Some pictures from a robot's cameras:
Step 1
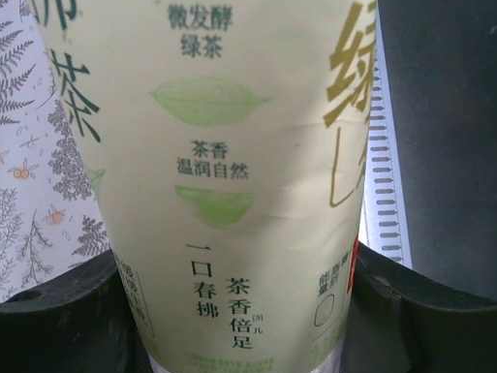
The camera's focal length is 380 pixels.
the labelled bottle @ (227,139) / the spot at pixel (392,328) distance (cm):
5.3
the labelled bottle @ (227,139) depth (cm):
5.8
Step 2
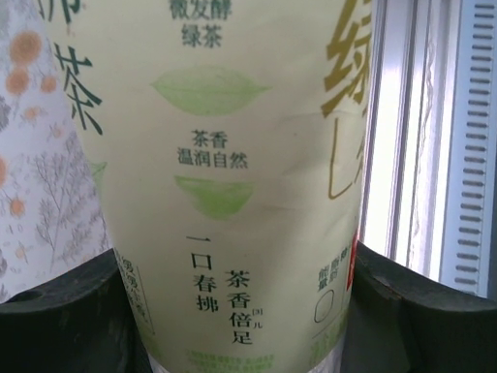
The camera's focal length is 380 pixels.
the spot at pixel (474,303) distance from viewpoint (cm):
7.1
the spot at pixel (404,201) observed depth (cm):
35.7
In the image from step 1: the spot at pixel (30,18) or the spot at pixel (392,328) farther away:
spot at pixel (30,18)
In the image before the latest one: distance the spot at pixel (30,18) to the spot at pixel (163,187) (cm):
47.3
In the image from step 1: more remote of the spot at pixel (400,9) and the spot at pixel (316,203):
spot at pixel (400,9)
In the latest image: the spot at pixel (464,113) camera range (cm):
36.0
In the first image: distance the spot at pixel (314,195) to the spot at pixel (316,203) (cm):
0.2
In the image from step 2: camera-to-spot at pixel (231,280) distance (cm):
7.1
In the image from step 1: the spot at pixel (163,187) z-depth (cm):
6.4
